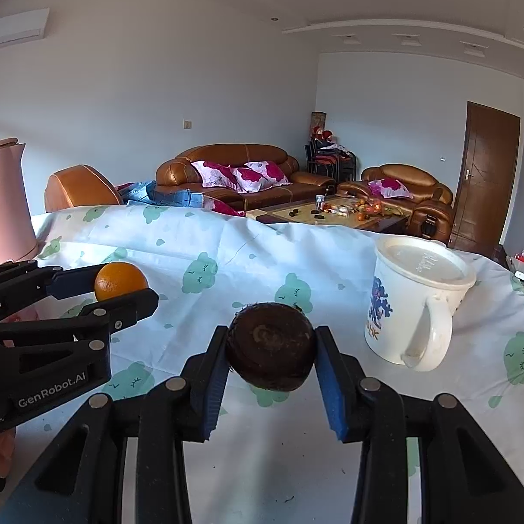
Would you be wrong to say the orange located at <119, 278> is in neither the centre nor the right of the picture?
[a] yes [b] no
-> b
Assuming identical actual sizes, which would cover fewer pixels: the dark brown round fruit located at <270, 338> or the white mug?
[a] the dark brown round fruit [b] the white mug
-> b
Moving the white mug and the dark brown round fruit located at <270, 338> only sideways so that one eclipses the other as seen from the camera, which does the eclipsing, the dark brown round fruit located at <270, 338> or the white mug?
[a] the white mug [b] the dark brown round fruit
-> b
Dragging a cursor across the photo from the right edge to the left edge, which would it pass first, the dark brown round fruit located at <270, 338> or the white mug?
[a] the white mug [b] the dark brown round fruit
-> a
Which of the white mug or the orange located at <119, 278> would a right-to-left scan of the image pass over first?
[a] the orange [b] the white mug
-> b
